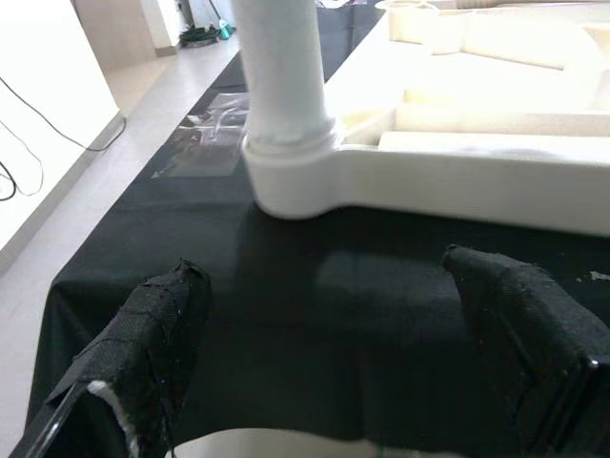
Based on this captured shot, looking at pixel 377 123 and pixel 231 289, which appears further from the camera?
pixel 377 123

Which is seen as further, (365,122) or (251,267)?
(365,122)

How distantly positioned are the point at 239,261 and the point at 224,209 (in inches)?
2.07

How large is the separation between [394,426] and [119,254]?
180 millimetres

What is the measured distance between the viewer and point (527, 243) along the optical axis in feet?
0.634

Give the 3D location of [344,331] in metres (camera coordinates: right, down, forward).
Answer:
(0.017, 0.047, 0.188)

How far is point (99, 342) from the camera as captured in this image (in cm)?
6.5

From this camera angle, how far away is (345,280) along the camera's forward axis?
0.631ft

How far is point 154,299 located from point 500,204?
0.184 meters

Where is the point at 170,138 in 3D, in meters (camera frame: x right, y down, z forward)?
(-0.121, -0.083, 0.334)

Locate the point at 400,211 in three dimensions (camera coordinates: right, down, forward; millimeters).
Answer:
(52, -13, 224)

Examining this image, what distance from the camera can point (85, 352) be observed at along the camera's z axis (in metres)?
0.064

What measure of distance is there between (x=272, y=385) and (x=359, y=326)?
0.064 meters

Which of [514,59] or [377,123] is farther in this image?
[514,59]

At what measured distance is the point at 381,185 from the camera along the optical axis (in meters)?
0.218

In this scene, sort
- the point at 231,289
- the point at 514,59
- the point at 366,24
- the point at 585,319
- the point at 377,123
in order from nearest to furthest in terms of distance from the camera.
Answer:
the point at 585,319
the point at 231,289
the point at 377,123
the point at 514,59
the point at 366,24

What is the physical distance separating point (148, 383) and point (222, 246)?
0.153 meters

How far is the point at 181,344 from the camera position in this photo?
0.078 metres

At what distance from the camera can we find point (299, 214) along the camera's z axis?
0.226m

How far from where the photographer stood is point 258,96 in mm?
198

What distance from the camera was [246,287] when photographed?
19.2cm

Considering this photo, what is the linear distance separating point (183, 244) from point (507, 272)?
18.2 cm

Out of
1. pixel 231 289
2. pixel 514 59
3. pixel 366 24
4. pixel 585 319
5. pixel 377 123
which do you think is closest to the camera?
pixel 585 319
